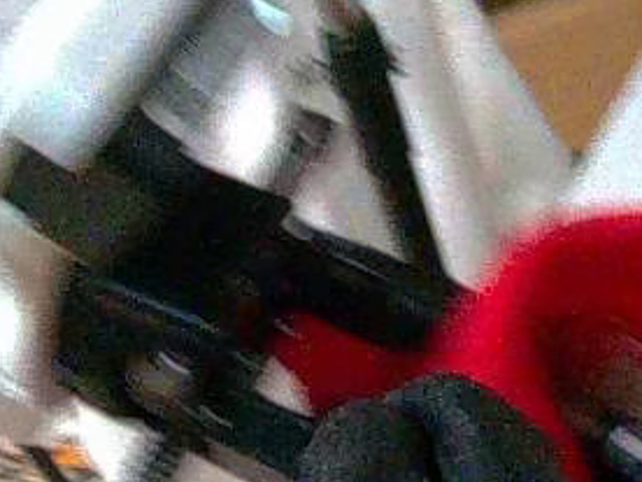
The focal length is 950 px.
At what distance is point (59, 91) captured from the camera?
143 mm

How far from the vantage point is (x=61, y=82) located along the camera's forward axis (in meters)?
0.142

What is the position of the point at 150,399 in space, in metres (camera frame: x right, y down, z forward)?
(-0.033, 0.031, 0.180)

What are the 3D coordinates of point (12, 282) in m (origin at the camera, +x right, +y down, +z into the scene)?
(-0.056, 0.008, 0.172)

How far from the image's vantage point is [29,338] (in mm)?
180

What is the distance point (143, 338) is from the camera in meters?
0.172

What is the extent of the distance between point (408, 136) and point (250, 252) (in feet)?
1.415

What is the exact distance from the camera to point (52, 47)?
0.142 meters

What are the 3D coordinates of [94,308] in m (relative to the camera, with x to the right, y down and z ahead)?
(-0.042, 0.013, 0.173)

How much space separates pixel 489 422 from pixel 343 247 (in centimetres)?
12.6

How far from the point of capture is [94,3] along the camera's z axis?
0.139 metres

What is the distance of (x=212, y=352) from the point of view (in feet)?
0.559

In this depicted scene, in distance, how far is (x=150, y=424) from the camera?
0.611ft

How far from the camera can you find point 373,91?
1.897 ft
